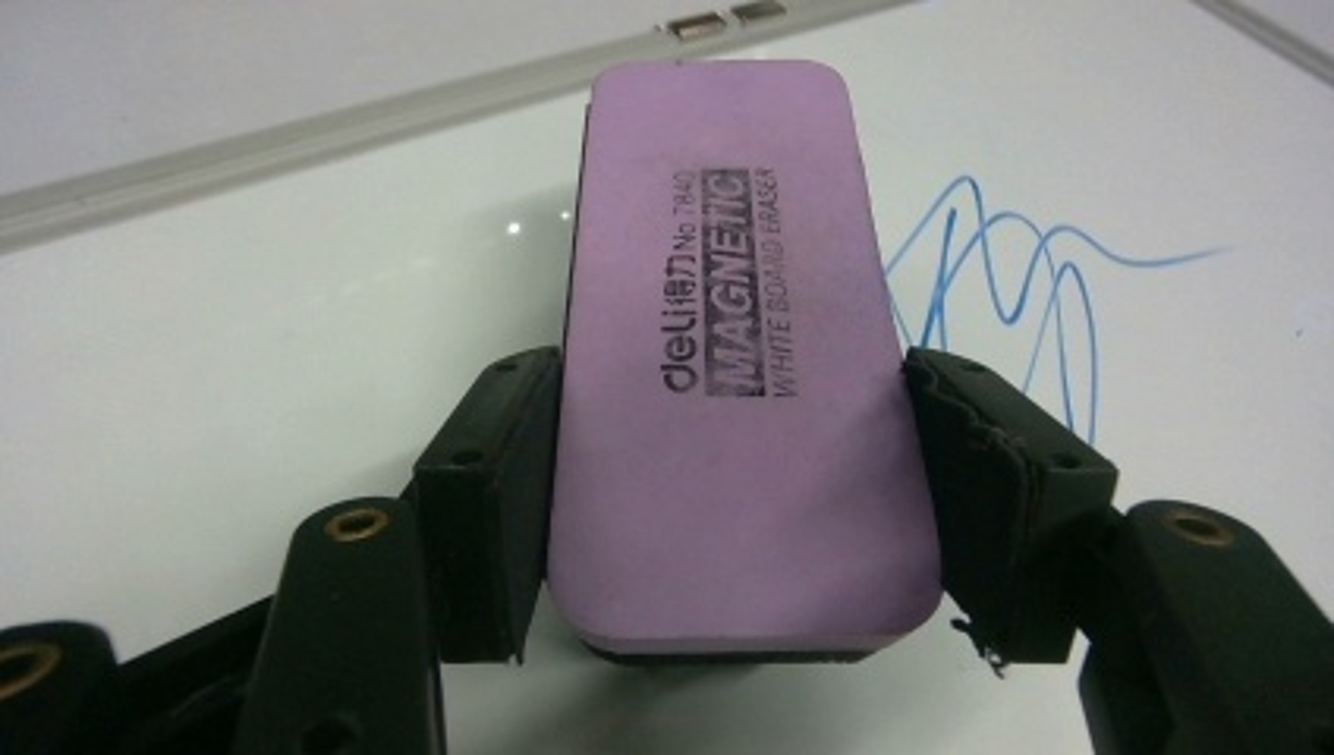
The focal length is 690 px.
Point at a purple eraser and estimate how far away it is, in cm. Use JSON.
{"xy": [744, 520], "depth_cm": 8.4}
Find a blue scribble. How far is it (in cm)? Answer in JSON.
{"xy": [1049, 272], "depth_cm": 18.5}
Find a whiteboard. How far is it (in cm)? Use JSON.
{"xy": [253, 338], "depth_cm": 14.6}
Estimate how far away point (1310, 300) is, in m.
0.192
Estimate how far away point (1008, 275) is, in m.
0.183
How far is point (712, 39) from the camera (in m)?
0.223
